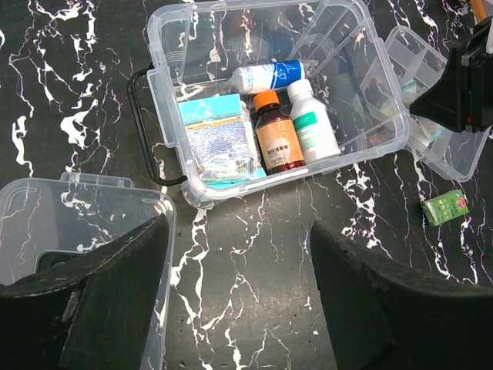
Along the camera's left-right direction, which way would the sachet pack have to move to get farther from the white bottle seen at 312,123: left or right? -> Left.
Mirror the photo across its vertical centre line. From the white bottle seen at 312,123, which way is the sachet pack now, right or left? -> Right.
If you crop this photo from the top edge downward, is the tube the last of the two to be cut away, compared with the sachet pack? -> No.
